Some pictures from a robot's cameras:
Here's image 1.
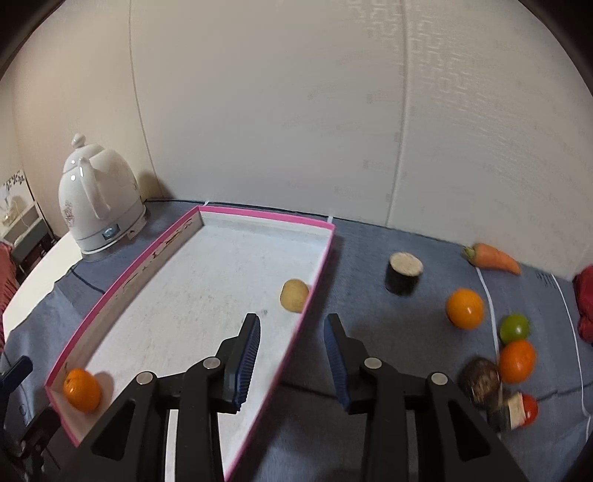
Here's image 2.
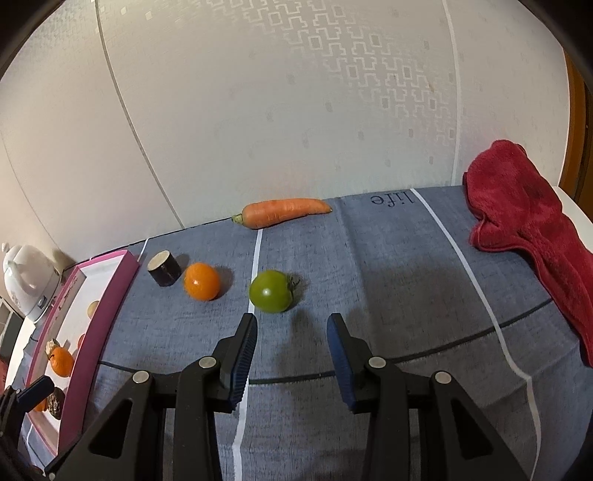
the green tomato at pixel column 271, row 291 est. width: 1.3 in.
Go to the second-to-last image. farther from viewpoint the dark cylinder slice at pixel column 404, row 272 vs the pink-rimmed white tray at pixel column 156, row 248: The pink-rimmed white tray.
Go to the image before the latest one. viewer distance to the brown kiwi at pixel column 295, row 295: 7.2 in.
